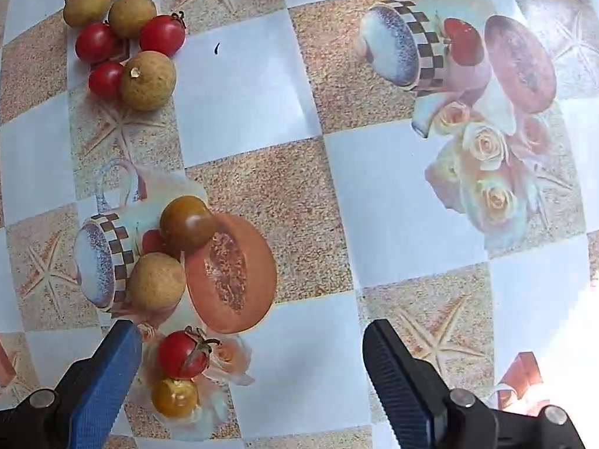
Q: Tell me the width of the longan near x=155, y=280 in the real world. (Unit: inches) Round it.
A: 1 in
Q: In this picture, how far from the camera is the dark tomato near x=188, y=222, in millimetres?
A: 141 mm
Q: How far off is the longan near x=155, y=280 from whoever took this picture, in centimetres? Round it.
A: 14 cm
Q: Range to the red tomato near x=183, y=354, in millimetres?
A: 143 mm
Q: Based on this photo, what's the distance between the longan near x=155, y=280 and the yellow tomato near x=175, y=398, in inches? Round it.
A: 2 in
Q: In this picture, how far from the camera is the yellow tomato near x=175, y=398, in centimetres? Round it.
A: 15 cm
